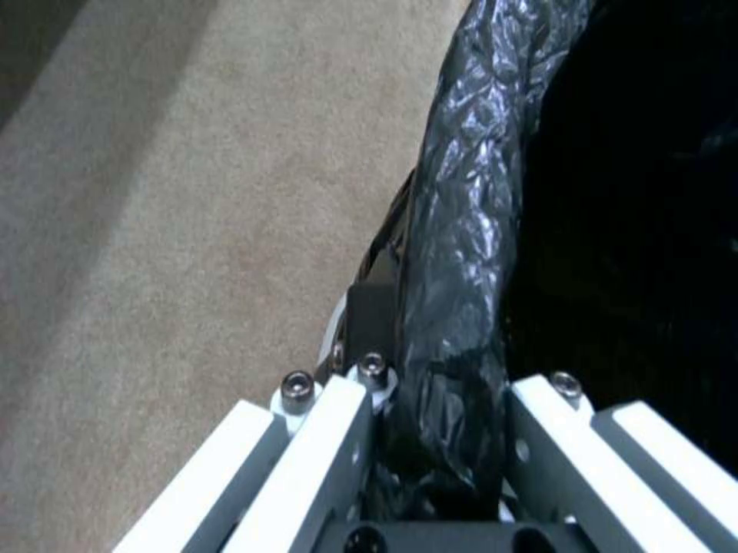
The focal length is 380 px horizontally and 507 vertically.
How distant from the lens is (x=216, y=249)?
0.450 m

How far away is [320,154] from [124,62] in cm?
26.9

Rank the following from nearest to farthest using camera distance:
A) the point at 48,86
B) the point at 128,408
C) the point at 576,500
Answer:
the point at 576,500 < the point at 128,408 < the point at 48,86

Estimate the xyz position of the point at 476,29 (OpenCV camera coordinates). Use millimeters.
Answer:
(26, -45, 91)

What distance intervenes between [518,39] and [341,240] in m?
0.400

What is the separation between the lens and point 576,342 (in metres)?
0.227

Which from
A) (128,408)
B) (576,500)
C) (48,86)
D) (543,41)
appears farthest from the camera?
(48,86)

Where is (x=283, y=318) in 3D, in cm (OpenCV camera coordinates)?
(-10.0, 3.9, 44.6)

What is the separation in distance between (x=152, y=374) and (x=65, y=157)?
227mm

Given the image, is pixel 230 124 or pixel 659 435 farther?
pixel 230 124

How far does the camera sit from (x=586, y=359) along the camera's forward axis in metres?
0.227

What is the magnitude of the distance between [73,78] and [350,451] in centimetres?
57.6

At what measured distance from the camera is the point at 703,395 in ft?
0.649

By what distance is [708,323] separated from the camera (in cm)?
19.1

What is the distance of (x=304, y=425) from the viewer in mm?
75

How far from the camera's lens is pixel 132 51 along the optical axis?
493 millimetres

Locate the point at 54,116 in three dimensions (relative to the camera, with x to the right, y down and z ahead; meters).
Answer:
(-0.377, -0.143, 0.450)

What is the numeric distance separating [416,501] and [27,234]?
0.513m

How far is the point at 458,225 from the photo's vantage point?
82mm

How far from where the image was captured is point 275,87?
0.525 metres

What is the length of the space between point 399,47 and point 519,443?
589 mm

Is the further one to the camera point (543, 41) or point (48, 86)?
point (48, 86)

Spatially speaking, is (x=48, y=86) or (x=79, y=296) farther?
(x=48, y=86)
